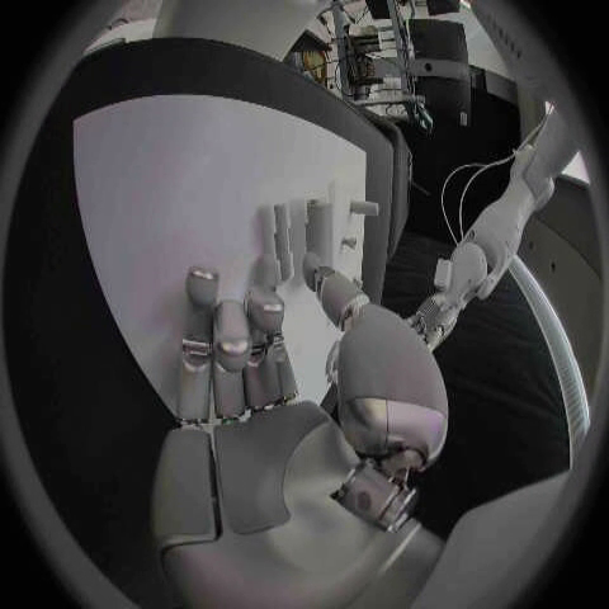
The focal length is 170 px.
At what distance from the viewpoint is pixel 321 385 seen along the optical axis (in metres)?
0.294

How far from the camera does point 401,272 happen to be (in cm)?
148.8

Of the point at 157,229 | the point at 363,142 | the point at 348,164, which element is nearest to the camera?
the point at 157,229

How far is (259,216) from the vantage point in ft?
0.373

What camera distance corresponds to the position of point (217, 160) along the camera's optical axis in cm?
7.9

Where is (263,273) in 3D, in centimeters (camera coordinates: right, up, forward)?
(-2.8, 1.9, 12.9)

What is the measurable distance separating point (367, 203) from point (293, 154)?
12.1 centimetres

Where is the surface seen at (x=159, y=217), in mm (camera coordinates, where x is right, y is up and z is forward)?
(-69, 34, 63)

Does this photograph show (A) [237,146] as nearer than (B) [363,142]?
Yes

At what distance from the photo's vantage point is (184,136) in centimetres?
6.0

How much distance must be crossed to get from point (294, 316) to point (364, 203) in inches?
5.89

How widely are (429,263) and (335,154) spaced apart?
6.235 ft

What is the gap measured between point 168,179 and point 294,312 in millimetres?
142

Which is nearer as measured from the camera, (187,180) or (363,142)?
(187,180)

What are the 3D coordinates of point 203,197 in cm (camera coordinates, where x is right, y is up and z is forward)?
(-5.4, 4.8, 8.0)

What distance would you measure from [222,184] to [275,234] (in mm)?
49

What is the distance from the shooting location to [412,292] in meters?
1.276

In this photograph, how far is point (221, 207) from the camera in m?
0.090

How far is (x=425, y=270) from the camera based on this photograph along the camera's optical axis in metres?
1.432

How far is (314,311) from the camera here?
208 millimetres

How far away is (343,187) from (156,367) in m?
0.242

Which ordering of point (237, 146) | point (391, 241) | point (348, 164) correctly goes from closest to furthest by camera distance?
point (237, 146), point (348, 164), point (391, 241)

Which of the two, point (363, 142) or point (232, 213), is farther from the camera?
point (363, 142)
